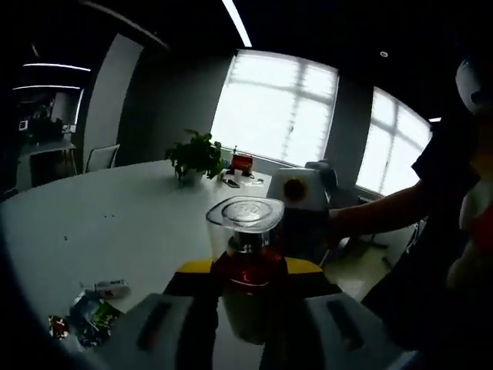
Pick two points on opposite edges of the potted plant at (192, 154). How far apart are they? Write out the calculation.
Actual size ≈ 31.5 cm
Opposite edges: (179, 142), (214, 176)
Size in the image = √((214 − 179)² + (176 − 142)²) = 49 px
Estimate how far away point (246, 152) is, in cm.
250.8
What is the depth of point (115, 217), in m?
0.437
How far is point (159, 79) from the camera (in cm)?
240.7
